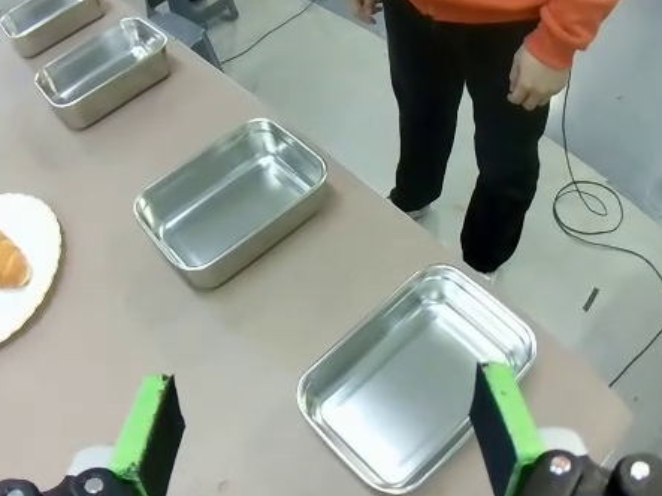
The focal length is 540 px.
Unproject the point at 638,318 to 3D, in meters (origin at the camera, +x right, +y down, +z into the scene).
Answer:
(0.894, 0.209, 1.381)

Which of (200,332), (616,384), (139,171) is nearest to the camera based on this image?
(200,332)

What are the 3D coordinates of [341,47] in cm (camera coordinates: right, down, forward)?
(4.9, -81.0, 207.5)

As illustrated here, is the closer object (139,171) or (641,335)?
(139,171)

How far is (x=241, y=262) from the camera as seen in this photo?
522 mm

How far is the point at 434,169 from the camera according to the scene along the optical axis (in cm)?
142.1

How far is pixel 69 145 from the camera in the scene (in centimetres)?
65.9

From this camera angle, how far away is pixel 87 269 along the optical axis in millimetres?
550

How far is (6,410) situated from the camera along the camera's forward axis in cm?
46.3

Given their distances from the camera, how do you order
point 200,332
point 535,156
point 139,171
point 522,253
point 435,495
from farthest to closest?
point 522,253
point 535,156
point 139,171
point 200,332
point 435,495

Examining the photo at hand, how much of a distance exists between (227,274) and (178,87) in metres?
0.329

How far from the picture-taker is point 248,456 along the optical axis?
43.8 centimetres

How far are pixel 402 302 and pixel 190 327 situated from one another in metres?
0.205

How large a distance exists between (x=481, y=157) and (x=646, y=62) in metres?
1.405

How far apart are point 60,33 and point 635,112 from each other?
189.8cm

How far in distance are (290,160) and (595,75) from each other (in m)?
1.786

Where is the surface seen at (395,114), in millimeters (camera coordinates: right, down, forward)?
(229, -467, 1844)

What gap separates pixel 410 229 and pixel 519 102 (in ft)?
1.345

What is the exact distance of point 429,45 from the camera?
1.013 metres

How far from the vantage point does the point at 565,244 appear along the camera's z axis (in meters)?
1.528

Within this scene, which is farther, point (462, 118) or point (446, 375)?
point (462, 118)

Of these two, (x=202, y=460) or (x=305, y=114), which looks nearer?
(x=202, y=460)

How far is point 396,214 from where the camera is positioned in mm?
568
